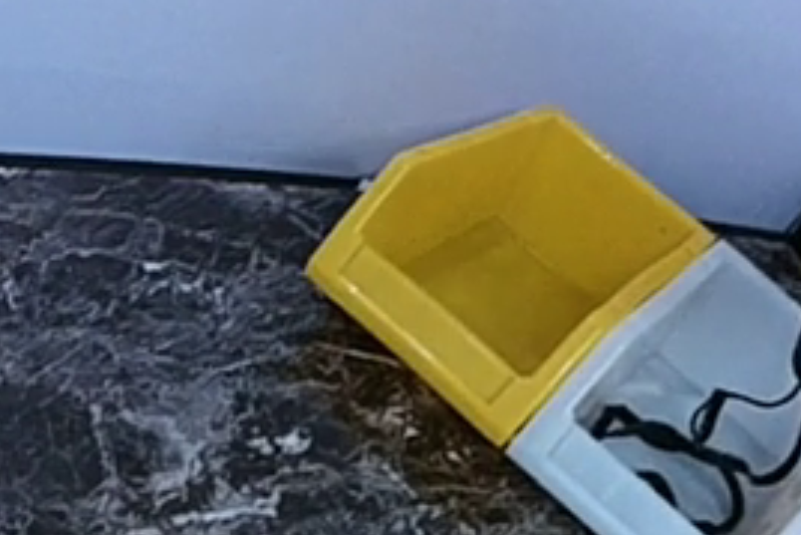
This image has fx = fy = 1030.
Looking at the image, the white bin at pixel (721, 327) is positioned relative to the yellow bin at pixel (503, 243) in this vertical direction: down.
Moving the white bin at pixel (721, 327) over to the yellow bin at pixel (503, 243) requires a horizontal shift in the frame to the left.
